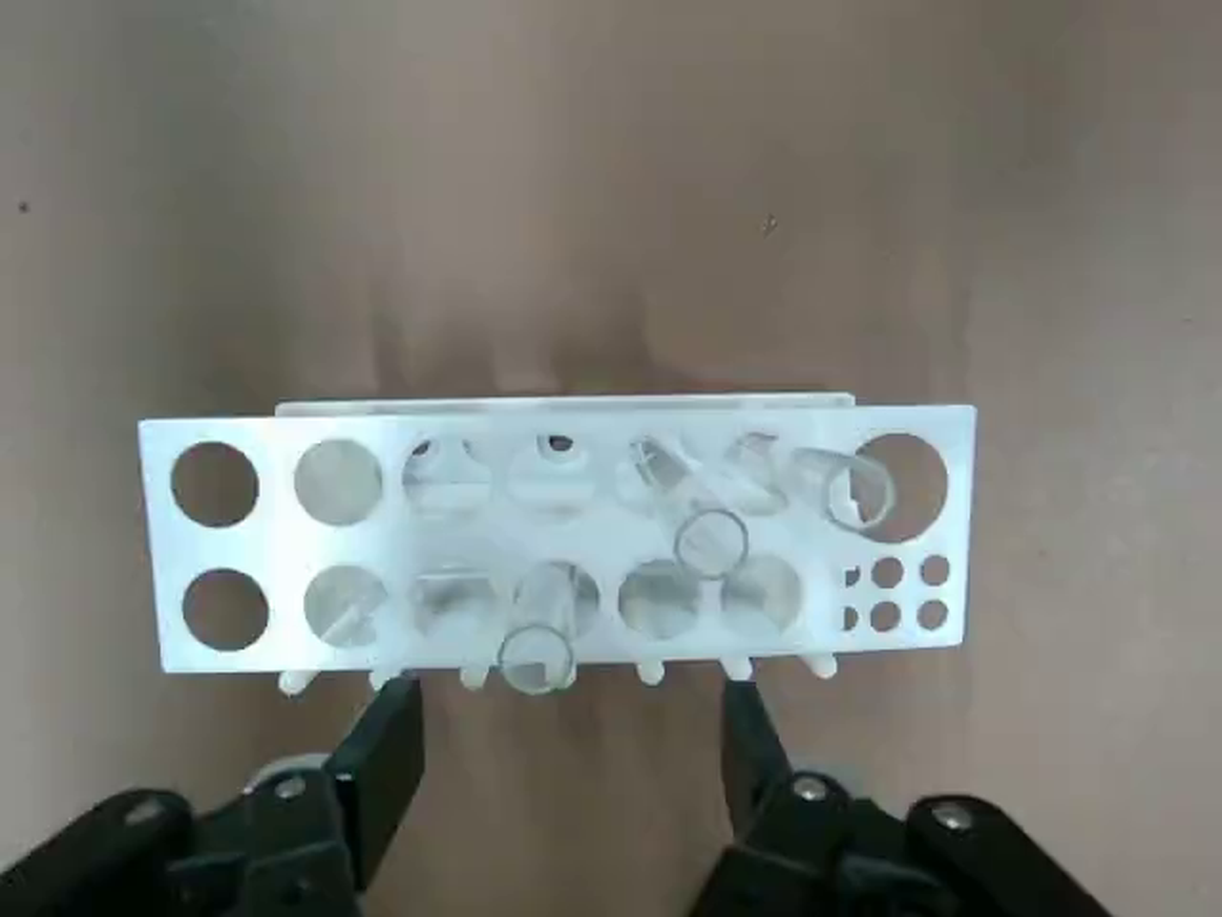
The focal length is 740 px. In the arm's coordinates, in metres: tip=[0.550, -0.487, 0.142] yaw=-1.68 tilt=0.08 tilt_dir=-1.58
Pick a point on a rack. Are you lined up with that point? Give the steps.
Rack: pixel (552, 537)
Where the gripper would land: (574, 654)
Offset right in the picture ≈ -0.005 m
Offset up in the picture ≈ 0.028 m
Picture right, in the arm's axes = (cos(yaw), sin(yaw)) = (cos(-1.68), sin(-1.68)) = (-0.109, -0.994)
Picture up, in the arm's axes = (-sin(yaw), cos(yaw)) = (0.994, -0.109)
Move = offset right × picture right + offset up × picture up = -0.005 × (-0.109, -0.994) + 0.028 × (0.994, -0.109) = (0.028, 0.002) m
Target = tip + move = (0.550, -0.487) + (0.028, 0.002) = (0.578, -0.485) m
Distance to move = √(0.028² + 0.002²) = 0.028 m
Lined up (within 0.02 m)? 0.028 ≥ 0.02, so no
